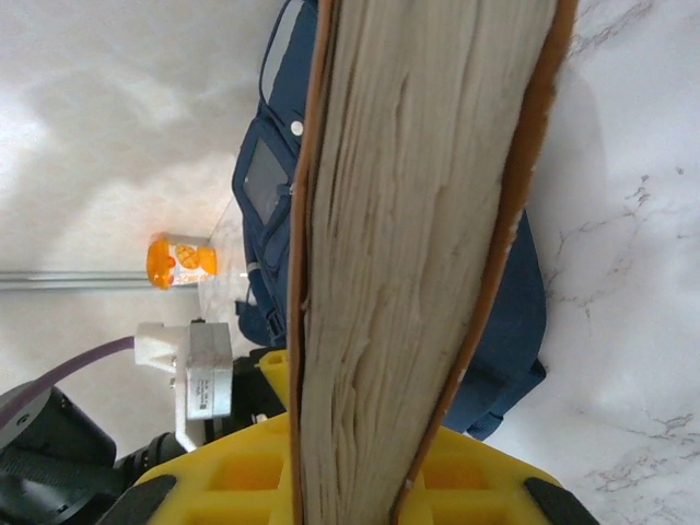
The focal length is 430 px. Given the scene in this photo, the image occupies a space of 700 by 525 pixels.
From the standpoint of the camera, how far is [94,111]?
0.507m

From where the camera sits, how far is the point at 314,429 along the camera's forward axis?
2.38 inches

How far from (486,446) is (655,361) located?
0.671ft

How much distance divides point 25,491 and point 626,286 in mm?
335

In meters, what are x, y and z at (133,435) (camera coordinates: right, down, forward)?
(-0.420, 0.331, 0.831)

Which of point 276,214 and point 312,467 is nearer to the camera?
point 312,467

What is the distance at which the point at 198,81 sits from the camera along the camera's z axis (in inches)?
20.18

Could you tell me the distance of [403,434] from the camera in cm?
6.0

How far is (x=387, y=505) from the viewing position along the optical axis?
64 millimetres

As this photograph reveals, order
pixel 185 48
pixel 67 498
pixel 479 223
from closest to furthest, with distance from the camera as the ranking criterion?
pixel 479 223 < pixel 67 498 < pixel 185 48

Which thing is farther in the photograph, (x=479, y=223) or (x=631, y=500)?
(x=631, y=500)

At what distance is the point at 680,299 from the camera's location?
0.703 feet

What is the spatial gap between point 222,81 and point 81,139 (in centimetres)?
19.7

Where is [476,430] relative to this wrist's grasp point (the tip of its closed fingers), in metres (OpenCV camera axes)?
(0.085, 0.075, 0.197)

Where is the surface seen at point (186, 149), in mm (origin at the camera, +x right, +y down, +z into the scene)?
(-235, -168, 616)

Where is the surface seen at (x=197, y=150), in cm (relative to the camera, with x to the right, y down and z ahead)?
(-22.1, -16.8, 62.3)

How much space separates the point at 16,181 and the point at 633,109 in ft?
2.275

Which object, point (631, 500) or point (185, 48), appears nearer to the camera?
point (631, 500)

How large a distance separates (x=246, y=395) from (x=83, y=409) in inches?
27.31

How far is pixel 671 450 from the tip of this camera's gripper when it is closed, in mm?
213

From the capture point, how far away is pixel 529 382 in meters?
0.271

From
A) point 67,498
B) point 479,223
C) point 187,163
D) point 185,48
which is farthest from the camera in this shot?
point 187,163

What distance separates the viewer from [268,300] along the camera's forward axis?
0.503 meters

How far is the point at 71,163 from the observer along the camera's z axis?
1.882 feet

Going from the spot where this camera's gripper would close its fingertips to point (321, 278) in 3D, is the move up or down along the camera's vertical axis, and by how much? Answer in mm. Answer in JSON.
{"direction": "up", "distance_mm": 34}

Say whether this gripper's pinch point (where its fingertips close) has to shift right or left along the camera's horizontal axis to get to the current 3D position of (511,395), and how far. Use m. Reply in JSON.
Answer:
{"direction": "right", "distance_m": 0.102}

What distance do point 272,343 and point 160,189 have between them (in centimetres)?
36.4
